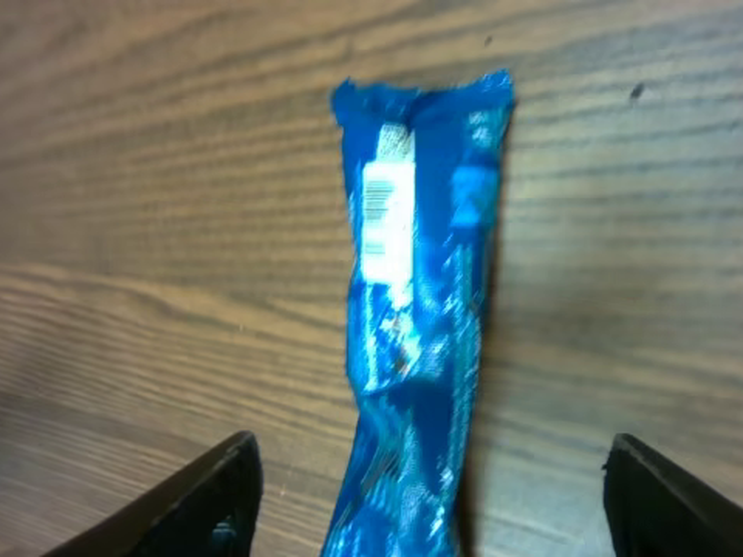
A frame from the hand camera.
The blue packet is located 4.2 inches from the end effector's fingertips.
